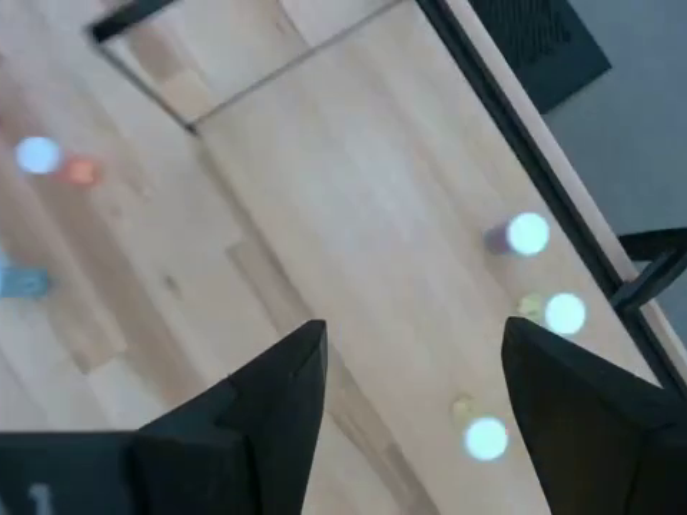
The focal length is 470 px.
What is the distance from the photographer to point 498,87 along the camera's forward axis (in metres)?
0.38

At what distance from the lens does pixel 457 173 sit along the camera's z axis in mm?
350

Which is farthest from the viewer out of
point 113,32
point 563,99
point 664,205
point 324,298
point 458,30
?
point 664,205

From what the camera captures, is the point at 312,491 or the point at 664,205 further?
the point at 664,205

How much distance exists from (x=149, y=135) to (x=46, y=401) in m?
0.24

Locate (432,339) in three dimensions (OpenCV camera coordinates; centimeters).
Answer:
(6.8, 6.2, 34.7)

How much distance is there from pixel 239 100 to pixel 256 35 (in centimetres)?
8.7

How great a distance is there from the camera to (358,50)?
1.165 feet

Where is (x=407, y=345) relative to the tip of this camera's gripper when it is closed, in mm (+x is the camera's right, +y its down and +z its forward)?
(31, 47, 239)

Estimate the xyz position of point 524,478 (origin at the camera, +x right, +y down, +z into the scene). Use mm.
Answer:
(137, 168, 341)

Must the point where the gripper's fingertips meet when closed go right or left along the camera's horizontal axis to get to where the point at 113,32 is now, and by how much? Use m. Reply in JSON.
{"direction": "left", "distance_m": 0.124}

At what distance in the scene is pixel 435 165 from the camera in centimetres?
35.1

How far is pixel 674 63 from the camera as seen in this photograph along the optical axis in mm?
1231

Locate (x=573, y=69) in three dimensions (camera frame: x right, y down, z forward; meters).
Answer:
(0.341, -0.279, 0.666)

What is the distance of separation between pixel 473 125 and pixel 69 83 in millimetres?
338

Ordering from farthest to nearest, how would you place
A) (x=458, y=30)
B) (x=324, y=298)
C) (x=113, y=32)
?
1. (x=458, y=30)
2. (x=324, y=298)
3. (x=113, y=32)

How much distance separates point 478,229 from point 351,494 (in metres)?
0.24

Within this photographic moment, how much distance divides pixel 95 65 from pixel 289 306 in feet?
0.86

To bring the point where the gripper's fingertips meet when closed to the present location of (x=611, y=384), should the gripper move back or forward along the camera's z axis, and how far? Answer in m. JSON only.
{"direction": "back", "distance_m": 0.040}

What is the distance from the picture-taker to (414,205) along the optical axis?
350 mm

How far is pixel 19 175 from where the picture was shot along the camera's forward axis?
0.40m

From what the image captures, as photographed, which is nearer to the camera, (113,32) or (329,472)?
(113,32)

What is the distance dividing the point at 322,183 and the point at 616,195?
1.16 metres

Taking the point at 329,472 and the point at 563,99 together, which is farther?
the point at 563,99

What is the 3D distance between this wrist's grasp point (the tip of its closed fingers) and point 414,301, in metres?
0.24

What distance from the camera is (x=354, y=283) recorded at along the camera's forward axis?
1.148ft

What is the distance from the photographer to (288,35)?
403mm
